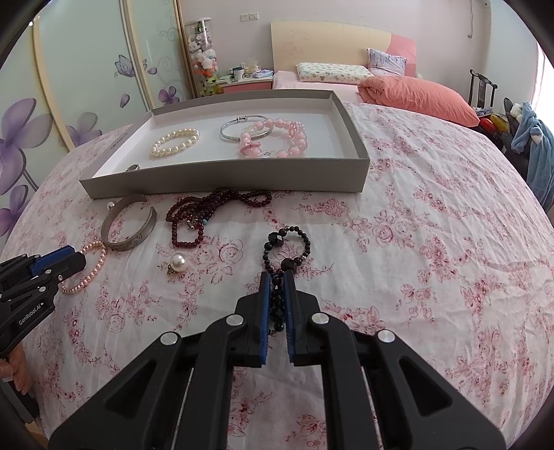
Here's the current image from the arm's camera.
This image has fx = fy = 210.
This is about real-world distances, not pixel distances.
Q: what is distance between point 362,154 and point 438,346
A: 15.7 cm
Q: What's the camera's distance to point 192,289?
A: 12.8 cm
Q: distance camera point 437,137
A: 25.1 cm
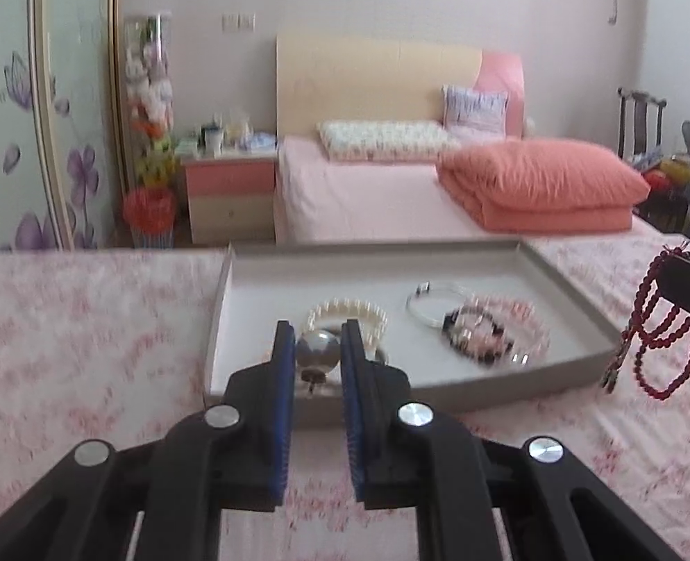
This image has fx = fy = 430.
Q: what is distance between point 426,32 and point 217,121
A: 128.3 cm
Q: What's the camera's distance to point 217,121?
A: 211.1 cm
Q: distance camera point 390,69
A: 208.7 cm
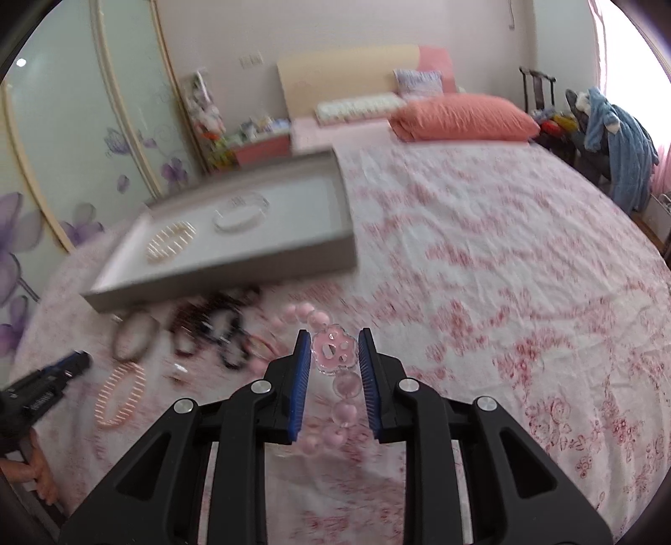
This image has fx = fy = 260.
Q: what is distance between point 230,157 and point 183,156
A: 39.9 cm
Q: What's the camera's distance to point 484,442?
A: 4.9 cm
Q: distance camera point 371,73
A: 162.4 cm
